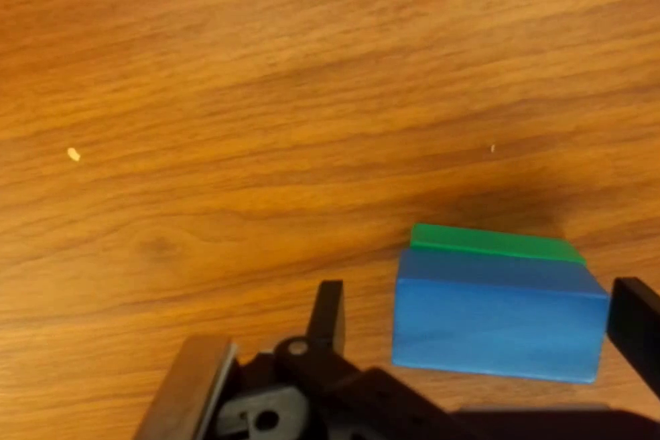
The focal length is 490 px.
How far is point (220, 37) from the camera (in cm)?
18.9
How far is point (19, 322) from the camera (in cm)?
22.7
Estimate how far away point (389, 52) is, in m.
0.185
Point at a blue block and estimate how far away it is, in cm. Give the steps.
Position in the image: (500, 328)
Endpoints: (395, 305), (605, 325)
Apparent size = √((605 − 395)² + (325 − 305)²) = 211 px
Actual size ≈ 6.4 cm
Distance = focal length × actual size ÷ apparent size = 490 × 6.4 ÷ 211 = 14.9 cm
